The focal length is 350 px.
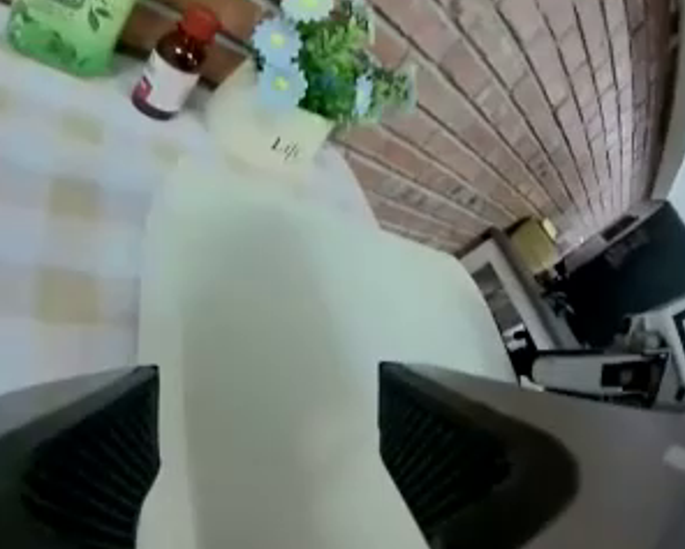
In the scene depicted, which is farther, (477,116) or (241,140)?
(477,116)

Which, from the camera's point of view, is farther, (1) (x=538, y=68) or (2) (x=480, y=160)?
(2) (x=480, y=160)

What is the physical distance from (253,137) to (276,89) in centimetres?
7.6

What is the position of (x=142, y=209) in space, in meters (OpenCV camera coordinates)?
(-0.133, -0.040, 0.206)

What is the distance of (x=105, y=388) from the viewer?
71mm

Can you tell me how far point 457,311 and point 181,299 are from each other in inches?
10.16

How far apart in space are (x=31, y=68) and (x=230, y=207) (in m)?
0.209

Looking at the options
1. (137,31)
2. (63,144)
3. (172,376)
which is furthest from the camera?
(137,31)

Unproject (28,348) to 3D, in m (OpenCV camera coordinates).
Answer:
(-0.142, 0.042, 0.126)

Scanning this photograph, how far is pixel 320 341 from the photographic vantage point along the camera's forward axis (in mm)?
184

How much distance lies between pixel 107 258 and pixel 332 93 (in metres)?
0.211

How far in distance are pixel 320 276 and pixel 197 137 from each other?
0.601 ft

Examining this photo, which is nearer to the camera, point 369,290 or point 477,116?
point 369,290

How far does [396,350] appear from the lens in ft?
0.752

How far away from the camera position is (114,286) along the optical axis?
0.171m

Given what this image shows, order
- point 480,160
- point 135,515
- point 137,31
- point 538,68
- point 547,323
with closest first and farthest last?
1. point 135,515
2. point 137,31
3. point 538,68
4. point 480,160
5. point 547,323

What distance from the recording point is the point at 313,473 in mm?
143

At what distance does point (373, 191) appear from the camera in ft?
2.167

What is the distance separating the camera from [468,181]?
30.45 inches

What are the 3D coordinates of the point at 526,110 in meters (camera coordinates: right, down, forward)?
(0.374, -0.306, 0.613)

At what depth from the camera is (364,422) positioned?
0.178 metres

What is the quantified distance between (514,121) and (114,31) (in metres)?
0.696

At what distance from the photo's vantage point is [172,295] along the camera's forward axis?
0.137 m
